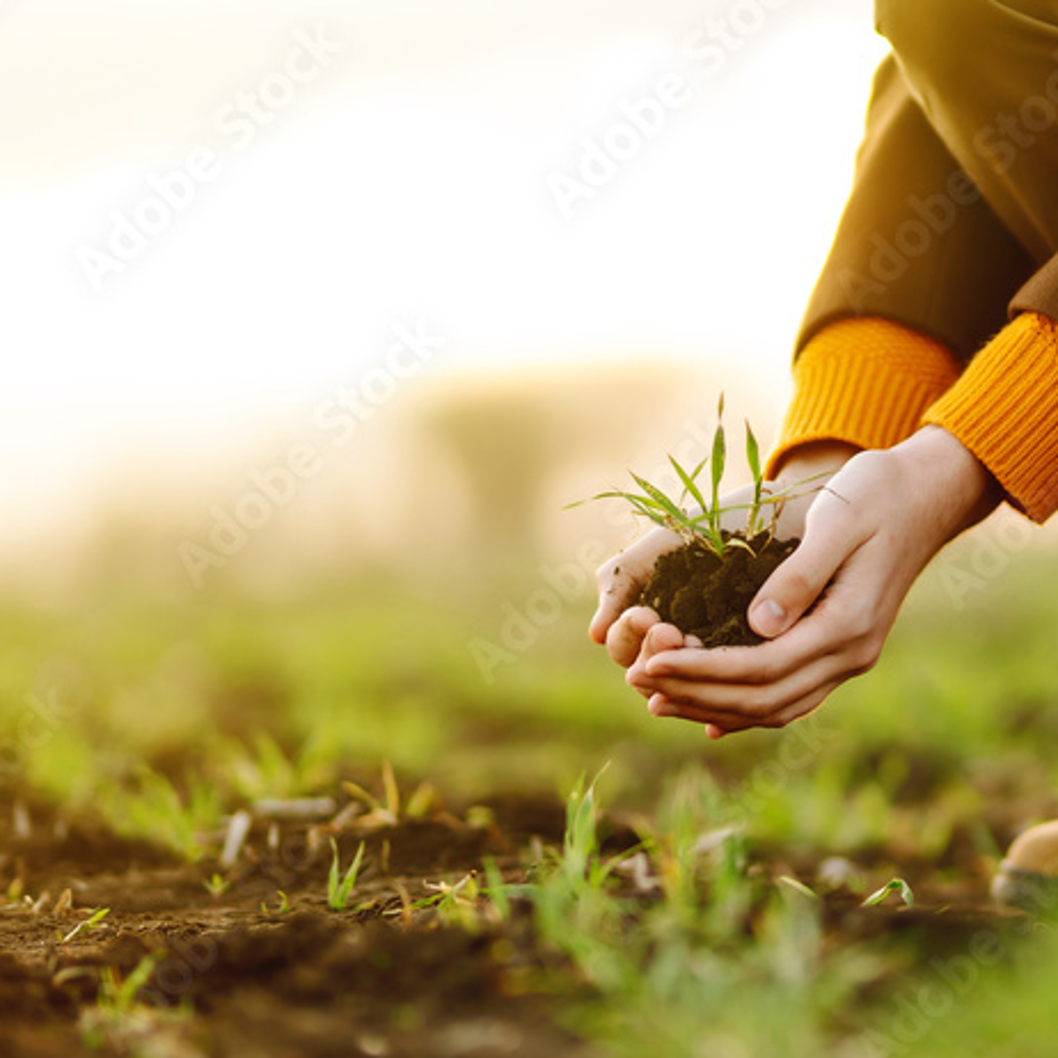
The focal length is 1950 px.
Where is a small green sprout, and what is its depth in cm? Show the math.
Location: (708, 495)
Opposite edges: (573, 504), (802, 488)
Apparent span = sqrt((802 - 573)**2 + (504 - 488)**2) = 230 px
Physical span ~ 11.1 cm
Distance from the camera = focal length * physical span / apparent span = 1950 * 11.1 / 230 = 94.1 cm
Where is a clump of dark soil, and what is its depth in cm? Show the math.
Location: (715, 587)
Opposite edges: (658, 612), (795, 546)
Apparent span = sqrt((795 - 658)**2 + (612 - 546)**2) = 152 px
Physical span ~ 7.1 cm
Distance from the camera = focal length * physical span / apparent span = 1950 * 7.1 / 152 = 91.1 cm
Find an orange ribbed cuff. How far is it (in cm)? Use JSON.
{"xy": [1047, 411], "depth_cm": 91.0}
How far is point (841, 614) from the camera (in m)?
0.88
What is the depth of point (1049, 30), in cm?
103.3
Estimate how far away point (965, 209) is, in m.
1.11
